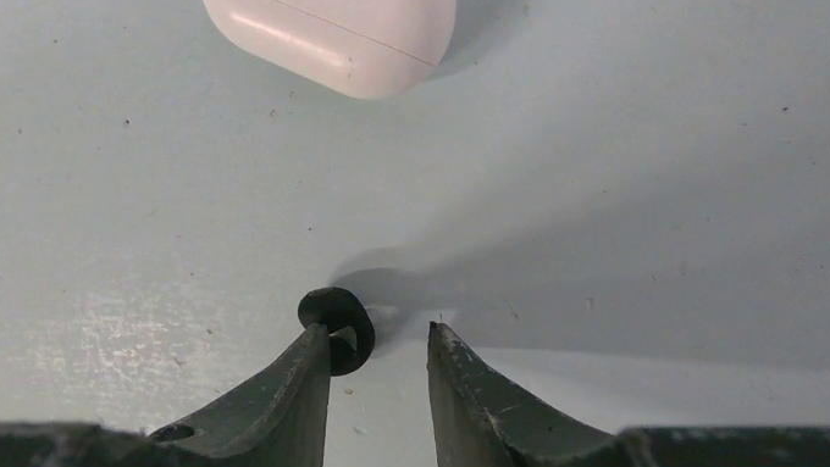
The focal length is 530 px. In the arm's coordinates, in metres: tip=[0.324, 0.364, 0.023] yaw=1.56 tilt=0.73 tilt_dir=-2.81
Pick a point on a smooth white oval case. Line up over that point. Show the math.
Smooth white oval case: at (355, 32)
Going straight down, the gripper lands at: (386, 324)
Error right in the image ≈ 0.000 m
Error up in the image ≈ 0.077 m
Image right, in the arm's axes = (cos(yaw), sin(yaw)) = (cos(1.56), sin(1.56)) = (0.011, 1.000)
Image up, in the arm's axes = (-sin(yaw), cos(yaw)) = (-1.000, 0.011)
Move = error right × image right + error up × image up = 0.000 × (0.011, 1.000) + 0.077 × (-1.000, 0.011) = (-0.077, 0.001) m
New position = tip + move = (0.324, 0.364) + (-0.077, 0.001) = (0.247, 0.365) m
Length of the move = √((-0.077)² + 0.001²) = 0.077 m
Lined up before the move (within 0.02 m)? 0.077 ≥ 0.02, so no
